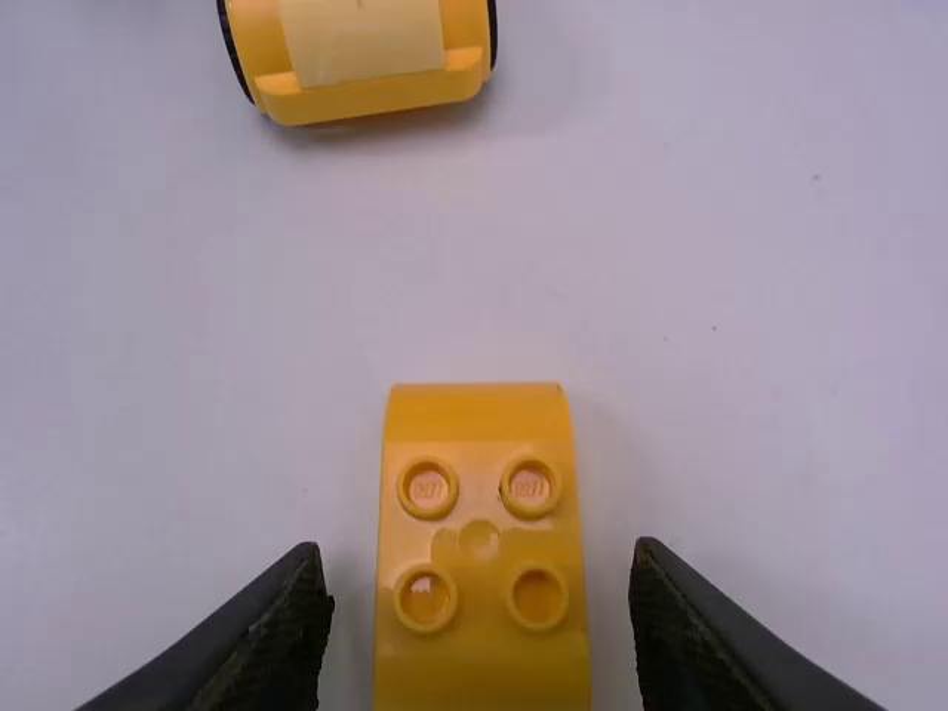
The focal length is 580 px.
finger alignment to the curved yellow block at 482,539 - 0.0 centimetres to the right, then 1.2 centimetres up
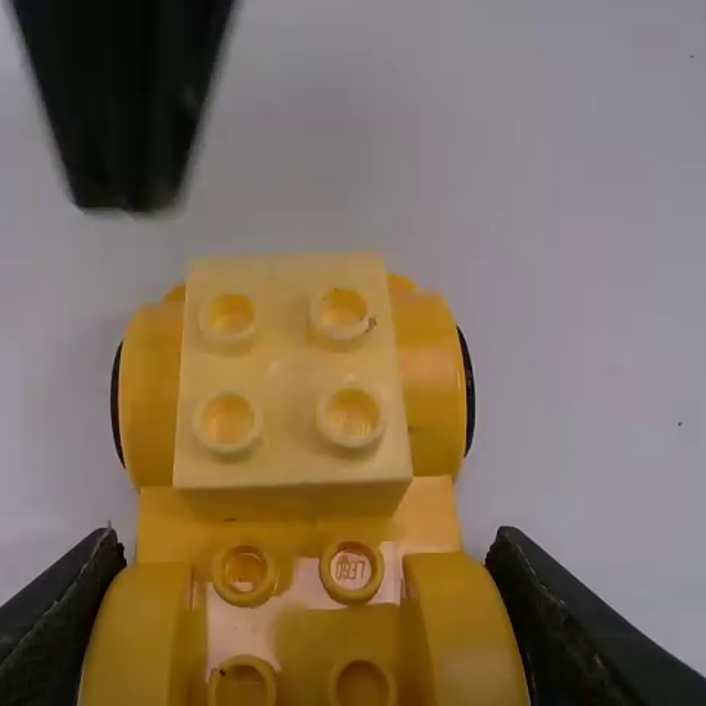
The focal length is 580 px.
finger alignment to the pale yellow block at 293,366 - 0.0 centimetres to the left, then 3.5 centimetres up
